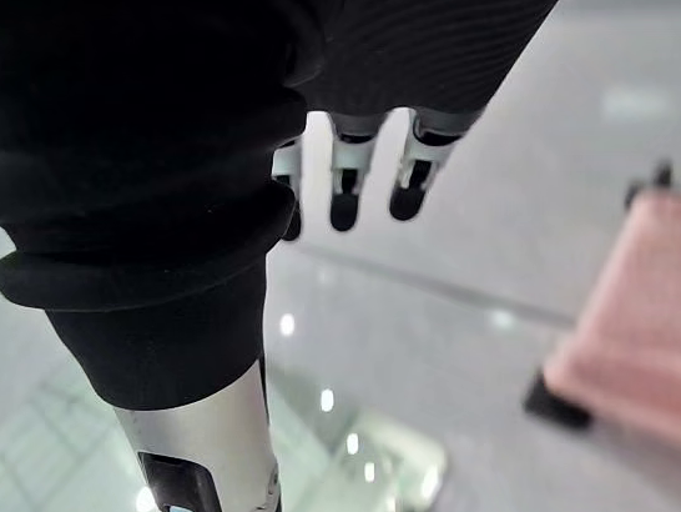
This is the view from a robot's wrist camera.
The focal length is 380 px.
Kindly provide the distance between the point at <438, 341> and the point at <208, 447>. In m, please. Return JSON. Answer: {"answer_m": 0.466}
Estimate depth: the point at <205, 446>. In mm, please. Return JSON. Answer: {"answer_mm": 67}
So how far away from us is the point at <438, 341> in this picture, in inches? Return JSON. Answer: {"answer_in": 19.7}
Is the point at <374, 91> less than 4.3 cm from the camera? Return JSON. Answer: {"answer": false}
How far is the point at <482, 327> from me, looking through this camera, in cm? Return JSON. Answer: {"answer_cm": 49.8}
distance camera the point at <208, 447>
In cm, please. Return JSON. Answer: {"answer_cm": 6.8}
